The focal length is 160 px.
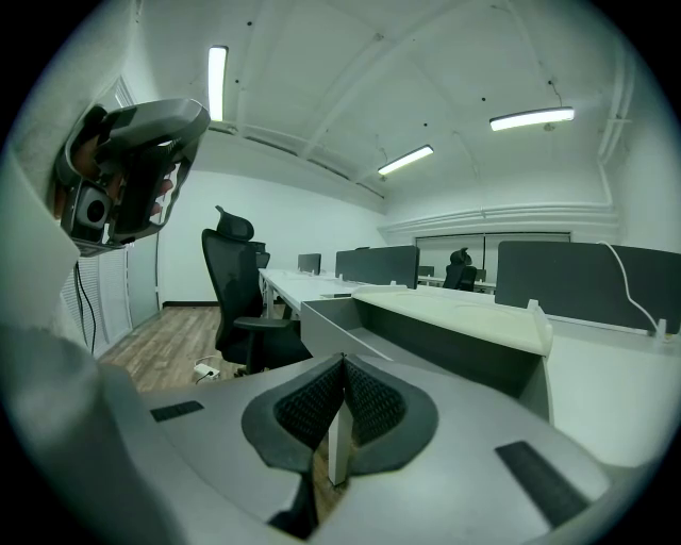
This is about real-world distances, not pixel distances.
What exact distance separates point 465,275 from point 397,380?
10.279 feet

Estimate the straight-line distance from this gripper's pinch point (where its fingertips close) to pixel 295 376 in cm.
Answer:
3.6

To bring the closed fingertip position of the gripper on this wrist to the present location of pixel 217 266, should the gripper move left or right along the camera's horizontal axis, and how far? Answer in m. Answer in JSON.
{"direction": "left", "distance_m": 0.620}

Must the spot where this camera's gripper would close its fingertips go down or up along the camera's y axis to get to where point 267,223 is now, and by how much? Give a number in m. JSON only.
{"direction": "up", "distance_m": 1.083}

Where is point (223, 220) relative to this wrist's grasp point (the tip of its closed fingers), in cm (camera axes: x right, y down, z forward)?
(-63.7, -33.9, 61.8)

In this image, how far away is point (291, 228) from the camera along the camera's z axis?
326.6cm

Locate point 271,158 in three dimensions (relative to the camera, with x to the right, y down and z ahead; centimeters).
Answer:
(-158.8, -258.0, 293.5)

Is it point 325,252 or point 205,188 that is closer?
point 205,188

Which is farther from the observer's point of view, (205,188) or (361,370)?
(205,188)

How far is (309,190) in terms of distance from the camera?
3.47 metres

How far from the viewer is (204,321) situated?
6.110 ft

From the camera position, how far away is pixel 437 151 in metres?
2.63

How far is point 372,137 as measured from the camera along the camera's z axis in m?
2.71

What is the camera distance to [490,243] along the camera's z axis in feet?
9.37

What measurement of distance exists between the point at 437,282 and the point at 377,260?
2991mm

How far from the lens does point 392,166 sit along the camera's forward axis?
2.76 meters

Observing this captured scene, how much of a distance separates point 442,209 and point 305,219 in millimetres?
3257

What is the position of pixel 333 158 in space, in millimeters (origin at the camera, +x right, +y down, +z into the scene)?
(-240, -2889, 3480)

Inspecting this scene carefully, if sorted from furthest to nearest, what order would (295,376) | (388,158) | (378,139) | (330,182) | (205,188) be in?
(330,182) → (388,158) → (378,139) → (205,188) → (295,376)

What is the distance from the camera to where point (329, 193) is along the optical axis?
148.75 inches

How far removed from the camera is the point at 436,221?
3418 millimetres

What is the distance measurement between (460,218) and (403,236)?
1.88 meters

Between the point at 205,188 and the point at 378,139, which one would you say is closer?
the point at 205,188

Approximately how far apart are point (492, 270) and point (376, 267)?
358.1 centimetres

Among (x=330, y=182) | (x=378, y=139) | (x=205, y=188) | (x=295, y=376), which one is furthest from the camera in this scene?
(x=330, y=182)

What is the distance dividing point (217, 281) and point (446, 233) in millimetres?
4627

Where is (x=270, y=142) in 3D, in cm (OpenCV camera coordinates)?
(-167.7, -305.4, 290.1)
